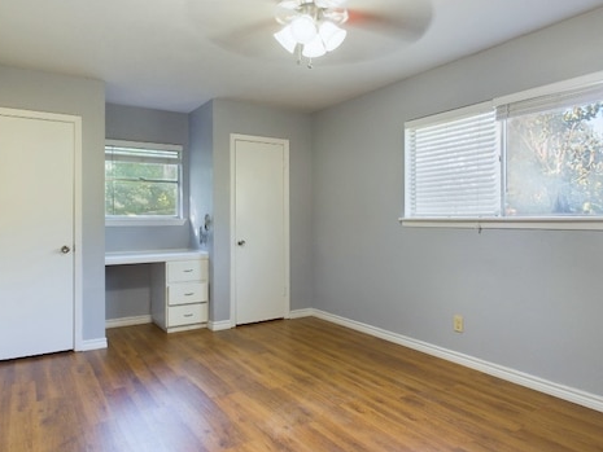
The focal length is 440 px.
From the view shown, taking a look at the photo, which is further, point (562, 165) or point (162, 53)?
point (162, 53)

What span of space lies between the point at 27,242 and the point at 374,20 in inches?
126

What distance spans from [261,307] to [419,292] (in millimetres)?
1853

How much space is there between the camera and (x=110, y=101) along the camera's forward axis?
4668 mm

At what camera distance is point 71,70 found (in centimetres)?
367

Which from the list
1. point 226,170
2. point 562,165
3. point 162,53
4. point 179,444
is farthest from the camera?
point 226,170

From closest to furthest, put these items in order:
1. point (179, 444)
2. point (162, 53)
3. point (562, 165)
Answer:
point (179, 444) < point (562, 165) < point (162, 53)

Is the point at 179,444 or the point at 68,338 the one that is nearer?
the point at 179,444

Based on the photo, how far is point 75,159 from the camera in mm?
3830

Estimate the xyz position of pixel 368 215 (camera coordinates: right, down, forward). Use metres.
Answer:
(0.68, -0.10, 4.34)

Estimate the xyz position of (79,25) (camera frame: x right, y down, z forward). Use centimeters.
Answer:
(-142, -129, 283)

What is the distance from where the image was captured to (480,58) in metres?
3.21

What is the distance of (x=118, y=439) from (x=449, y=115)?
3.14 metres

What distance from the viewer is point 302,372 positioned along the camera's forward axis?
10.8ft

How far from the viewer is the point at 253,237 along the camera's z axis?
479cm

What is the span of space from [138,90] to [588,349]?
422 centimetres

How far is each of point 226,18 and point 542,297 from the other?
8.86ft

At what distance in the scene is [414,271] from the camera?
3.81 metres

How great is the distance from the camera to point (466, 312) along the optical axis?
11.0 feet

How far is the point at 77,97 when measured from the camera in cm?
384

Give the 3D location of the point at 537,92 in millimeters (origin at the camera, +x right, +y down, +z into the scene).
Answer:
(1556, -881, 2834)

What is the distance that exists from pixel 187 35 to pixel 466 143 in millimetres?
2198

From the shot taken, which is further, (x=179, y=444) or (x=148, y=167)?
(x=148, y=167)
